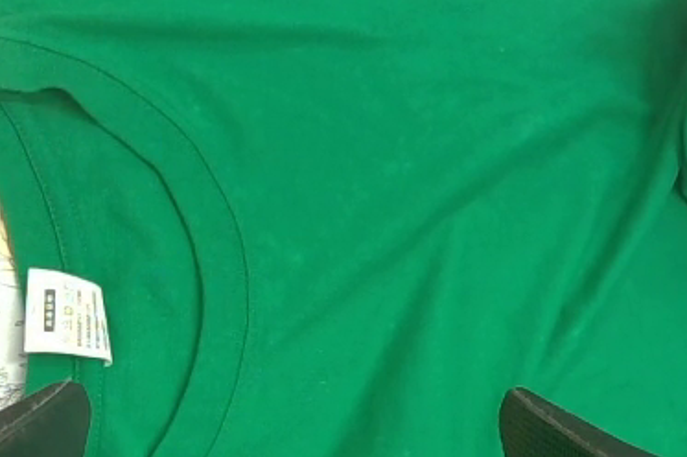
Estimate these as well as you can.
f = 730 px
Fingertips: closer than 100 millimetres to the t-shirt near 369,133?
Nope

